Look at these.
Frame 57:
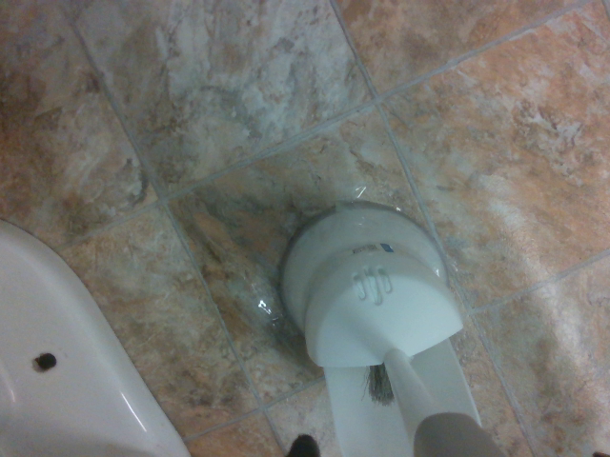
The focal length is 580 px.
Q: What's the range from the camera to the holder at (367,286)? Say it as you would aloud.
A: Thirty-three centimetres
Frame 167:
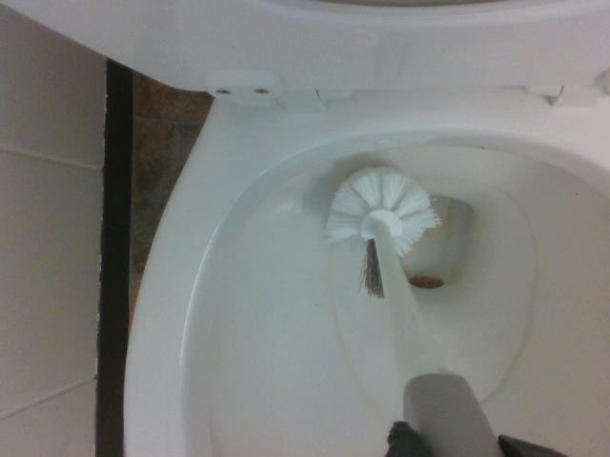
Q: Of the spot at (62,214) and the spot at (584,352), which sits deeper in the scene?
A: The spot at (62,214)
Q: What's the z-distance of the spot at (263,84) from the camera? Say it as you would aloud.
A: Twenty-seven centimetres
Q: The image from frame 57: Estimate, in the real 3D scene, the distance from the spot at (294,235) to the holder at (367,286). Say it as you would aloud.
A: Seventeen centimetres
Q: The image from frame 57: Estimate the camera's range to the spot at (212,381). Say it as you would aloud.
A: Fifty-one centimetres
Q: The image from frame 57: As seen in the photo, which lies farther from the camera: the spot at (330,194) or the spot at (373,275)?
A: The spot at (330,194)
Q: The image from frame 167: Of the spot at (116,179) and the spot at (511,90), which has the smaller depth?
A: The spot at (511,90)
